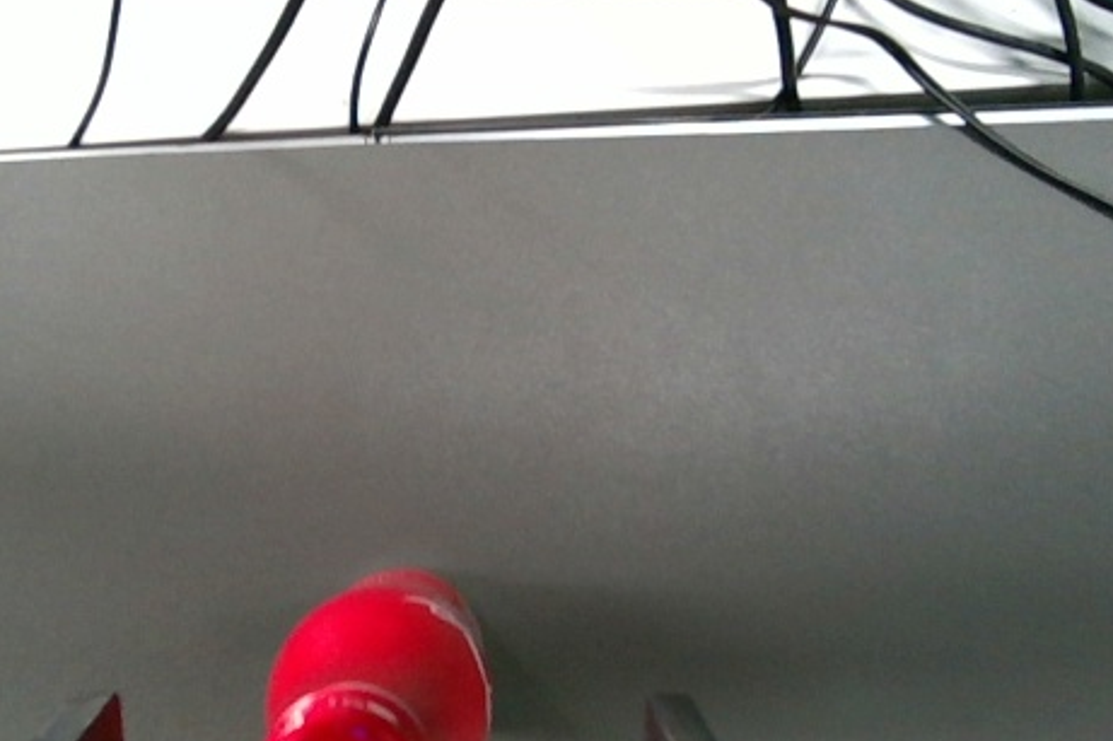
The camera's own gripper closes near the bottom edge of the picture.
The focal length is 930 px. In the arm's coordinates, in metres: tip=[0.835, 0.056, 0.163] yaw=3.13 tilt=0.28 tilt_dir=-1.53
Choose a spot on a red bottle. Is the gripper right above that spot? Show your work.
Red bottle: pixel (380, 684)
Where the gripper would land: (387, 683)
Offset right in the picture ≈ -0.002 m
Offset up in the picture ≈ -0.001 m
Picture right, in the arm's axes = (cos(yaw), sin(yaw)) = (cos(3.13), sin(3.13)) = (-1.000, 0.012)
Picture up, in the arm's axes = (-sin(yaw), cos(yaw)) = (-0.012, -1.000)
Move = offset right × picture right + offset up × picture up = -0.002 × (-1.000, 0.012) + (-0.001) × (-0.012, -1.000) = (0.002, 0.001) m
New position = tip + move = (0.835, 0.056) + (0.002, 0.001) = (0.837, 0.057) m
Length of the move = √(0.002² + 0.001²) = 0.002 m
Lined up (within 0.02 m)? 0.002 < 0.02, so yes
